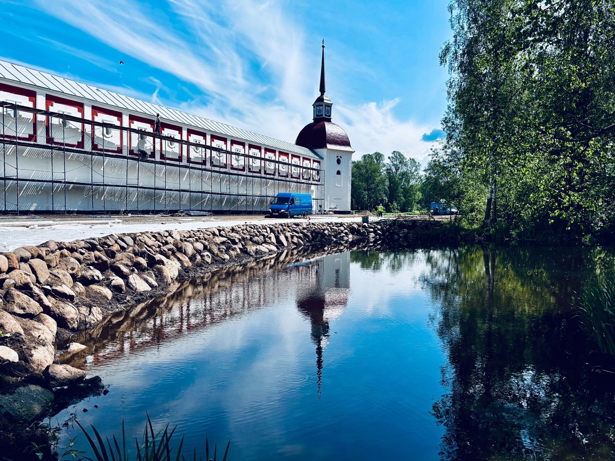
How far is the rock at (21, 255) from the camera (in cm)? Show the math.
Edges: (18, 247), (27, 261)
Real span: about 30.4 cm
Span in the image = sqrt((27 - 18)^2 + (261 - 247)^2) = 17 px
Focal length: about 420 px
Distance from the camera = focal length * real span / span in the image = 420 * 30.4 / 17 = 751.1 cm
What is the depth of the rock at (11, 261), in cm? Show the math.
Edges: (4, 252), (10, 271)
Real span: about 33.3 cm
Span in the image = sqrt((10 - 4)^2 + (271 - 252)^2) = 20 px
Distance from the camera = focal length * real span / span in the image = 420 * 33.3 / 20 = 699.3 cm
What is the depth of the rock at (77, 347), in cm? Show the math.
Edges: (67, 344), (83, 349)
Real span: about 27.0 cm
Span in the image = sqrt((83 - 67)^2 + (349 - 344)^2) = 17 px
Distance from the camera = focal length * real span / span in the image = 420 * 27.0 / 17 = 667.1 cm
